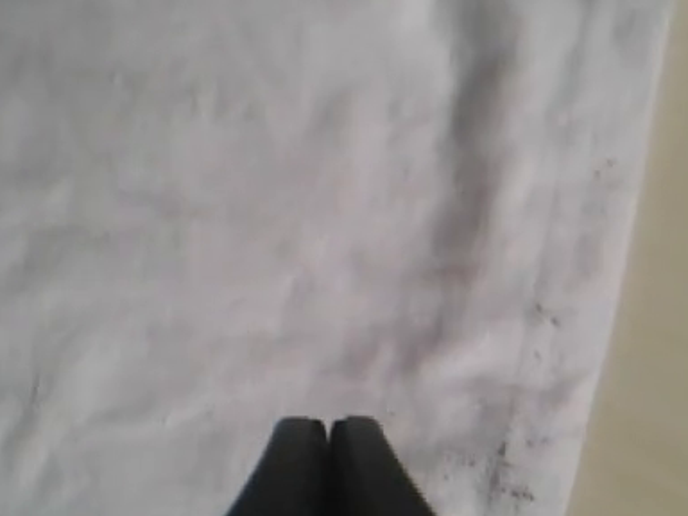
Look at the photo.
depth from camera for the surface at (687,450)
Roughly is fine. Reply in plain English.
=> 231 millimetres or so.
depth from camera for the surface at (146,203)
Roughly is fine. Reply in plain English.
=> 265 millimetres or so.
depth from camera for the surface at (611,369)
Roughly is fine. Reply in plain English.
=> 234 millimetres or so.
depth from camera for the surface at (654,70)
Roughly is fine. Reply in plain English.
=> 224 millimetres or so.
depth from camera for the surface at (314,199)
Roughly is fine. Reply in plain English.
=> 251 millimetres or so.
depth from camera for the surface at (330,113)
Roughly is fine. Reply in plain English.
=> 247 millimetres or so.
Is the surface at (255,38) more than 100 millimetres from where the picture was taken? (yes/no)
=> yes
